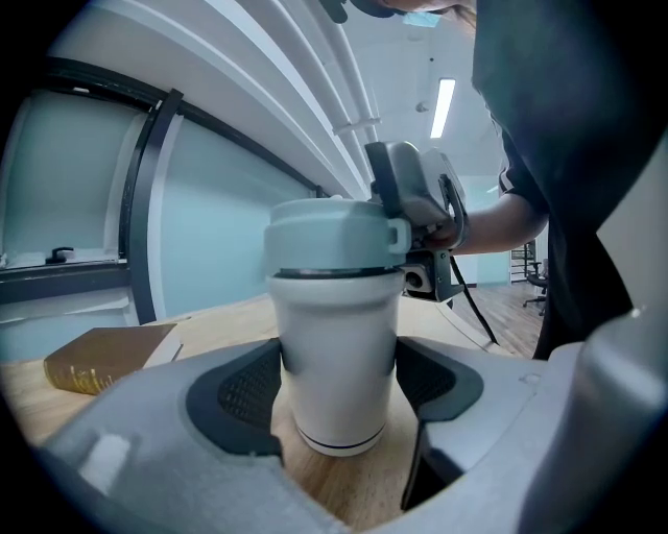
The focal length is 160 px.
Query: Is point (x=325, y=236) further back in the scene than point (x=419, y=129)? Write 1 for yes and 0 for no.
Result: 0
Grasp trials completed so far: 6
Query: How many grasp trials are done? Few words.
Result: 6 trials
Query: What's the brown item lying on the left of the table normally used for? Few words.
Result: Reading
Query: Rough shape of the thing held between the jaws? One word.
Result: Cylindrical
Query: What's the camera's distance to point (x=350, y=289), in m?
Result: 0.06 m.
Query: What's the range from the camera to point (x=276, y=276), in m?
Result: 0.07 m.
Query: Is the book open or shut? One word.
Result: Shut
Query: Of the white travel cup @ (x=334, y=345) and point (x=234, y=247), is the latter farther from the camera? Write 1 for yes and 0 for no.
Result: 1
